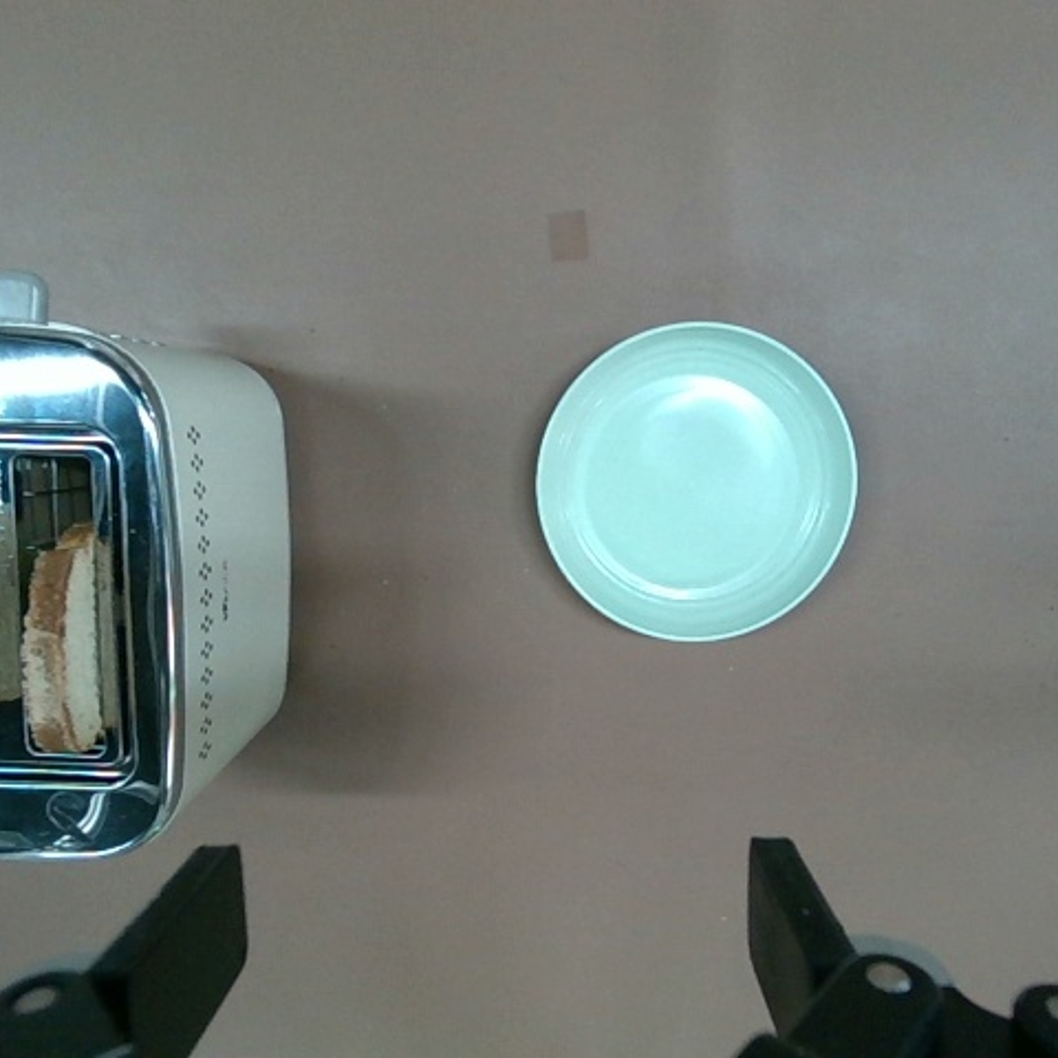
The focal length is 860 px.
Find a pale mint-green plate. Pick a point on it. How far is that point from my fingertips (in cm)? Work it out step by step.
Where the fingertips would meet: at (502, 861), depth ≈ 16.4 cm
Pale mint-green plate: at (697, 461), depth ≈ 54.5 cm
Forward = object depth − fingertip depth = 54.5 − 16.4 = 38.1 cm
Right of the fingertips ≈ 10.1 cm
Down from the fingertips ≈ -11.1 cm
Straight-line distance = √(forward² + right² + down²) = √(38.1² + 10.1² + (-11.1)²) = 40.9 cm
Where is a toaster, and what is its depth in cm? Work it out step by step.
Position in the image: (148, 441)
Edges: (67, 325), (67, 856)
Span in pixels = 856 − 325 = 531 px
Physical span ≈ 24.9 cm
Depth = focal length × physical span / span in pixels = 860 × 24.9 / 531 = 40.3 cm
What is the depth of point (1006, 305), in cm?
53.6
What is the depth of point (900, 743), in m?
0.578
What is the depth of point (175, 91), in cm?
52.1
